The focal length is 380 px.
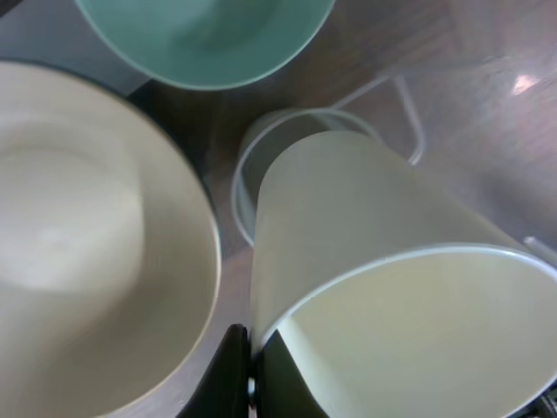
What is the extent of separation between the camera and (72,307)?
0.803ft

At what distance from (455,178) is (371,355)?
19.6cm

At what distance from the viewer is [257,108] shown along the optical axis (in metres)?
0.246

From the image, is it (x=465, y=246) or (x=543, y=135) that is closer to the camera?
(x=465, y=246)

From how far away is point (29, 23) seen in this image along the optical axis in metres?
0.204

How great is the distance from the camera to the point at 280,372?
0.068m

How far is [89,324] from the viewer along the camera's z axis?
9.70 inches

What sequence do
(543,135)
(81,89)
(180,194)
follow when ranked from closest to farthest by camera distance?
(81,89), (180,194), (543,135)

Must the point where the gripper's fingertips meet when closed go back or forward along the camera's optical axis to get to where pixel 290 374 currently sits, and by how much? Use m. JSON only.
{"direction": "back", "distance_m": 0.028}

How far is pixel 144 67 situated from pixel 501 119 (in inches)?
9.81

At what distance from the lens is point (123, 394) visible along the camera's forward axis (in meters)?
0.220

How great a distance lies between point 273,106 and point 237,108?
2.4cm

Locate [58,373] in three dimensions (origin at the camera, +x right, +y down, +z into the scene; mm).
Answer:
(-142, 106, 233)

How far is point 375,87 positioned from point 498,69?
8.8 centimetres

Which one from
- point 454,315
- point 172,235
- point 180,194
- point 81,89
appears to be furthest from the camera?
point 172,235

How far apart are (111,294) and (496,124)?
298 mm

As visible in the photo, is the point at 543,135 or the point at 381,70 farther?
the point at 543,135

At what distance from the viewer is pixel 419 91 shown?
0.262m

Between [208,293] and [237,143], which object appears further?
[237,143]

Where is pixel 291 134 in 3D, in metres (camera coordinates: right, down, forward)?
(0.009, -0.050, 0.255)

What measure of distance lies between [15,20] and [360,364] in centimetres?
25.0

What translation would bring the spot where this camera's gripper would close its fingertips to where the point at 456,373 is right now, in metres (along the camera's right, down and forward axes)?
(0.066, 0.021, 0.034)

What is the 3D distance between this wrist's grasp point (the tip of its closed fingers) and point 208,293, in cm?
12.3

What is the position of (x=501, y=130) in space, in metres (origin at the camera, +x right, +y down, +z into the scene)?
(0.163, -0.057, 0.284)

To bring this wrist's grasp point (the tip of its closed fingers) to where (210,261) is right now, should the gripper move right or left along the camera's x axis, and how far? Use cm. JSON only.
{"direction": "left", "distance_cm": 3.1}

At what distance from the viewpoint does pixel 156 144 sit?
186 mm

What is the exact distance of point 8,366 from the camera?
8.95 inches
